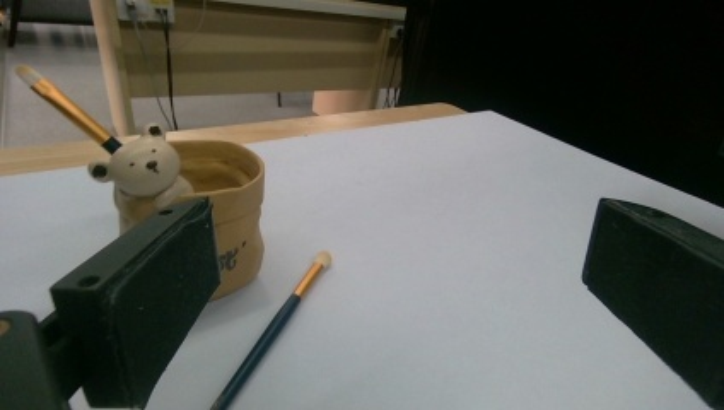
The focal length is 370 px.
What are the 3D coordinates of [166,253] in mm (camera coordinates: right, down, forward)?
(-37, 9, 71)

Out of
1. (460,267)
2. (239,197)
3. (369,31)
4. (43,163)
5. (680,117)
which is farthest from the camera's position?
(369,31)

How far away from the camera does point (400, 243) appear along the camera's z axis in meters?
0.304

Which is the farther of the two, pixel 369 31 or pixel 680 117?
pixel 369 31

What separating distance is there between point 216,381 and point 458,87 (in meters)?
1.455

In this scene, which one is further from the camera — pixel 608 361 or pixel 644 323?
pixel 608 361

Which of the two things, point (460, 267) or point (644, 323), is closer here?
point (644, 323)

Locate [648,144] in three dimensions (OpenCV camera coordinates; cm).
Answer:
(75.4, -15.9, 96.7)

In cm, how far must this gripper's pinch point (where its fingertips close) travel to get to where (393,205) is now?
24.1

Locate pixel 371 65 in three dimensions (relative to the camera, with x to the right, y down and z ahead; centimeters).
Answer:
(5.1, -71.4, 190.1)

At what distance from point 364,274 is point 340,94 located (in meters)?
2.056

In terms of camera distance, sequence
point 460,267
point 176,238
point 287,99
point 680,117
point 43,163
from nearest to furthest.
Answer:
point 176,238
point 460,267
point 43,163
point 680,117
point 287,99

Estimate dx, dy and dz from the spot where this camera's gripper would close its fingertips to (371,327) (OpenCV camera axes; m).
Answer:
(-0.004, 0.073, 0.116)

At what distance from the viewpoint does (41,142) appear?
1.667m

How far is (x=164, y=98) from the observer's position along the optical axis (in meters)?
1.434

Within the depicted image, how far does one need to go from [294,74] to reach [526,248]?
5.184 ft

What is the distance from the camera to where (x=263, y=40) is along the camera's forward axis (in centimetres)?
152.8

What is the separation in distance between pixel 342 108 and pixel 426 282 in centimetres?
204.9

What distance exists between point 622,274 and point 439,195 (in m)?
0.305

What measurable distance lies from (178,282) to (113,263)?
0.048 feet

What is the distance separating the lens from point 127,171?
0.516 ft

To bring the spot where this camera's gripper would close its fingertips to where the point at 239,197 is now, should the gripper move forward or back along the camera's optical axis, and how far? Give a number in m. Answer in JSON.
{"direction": "forward", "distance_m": 0.084}

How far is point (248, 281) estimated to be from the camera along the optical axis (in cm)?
23.4

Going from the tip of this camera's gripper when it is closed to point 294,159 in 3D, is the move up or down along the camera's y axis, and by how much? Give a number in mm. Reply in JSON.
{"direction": "up", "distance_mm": 50}

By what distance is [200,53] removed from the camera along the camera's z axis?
142.0 centimetres

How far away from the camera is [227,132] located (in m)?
0.473

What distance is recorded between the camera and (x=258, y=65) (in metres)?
1.579
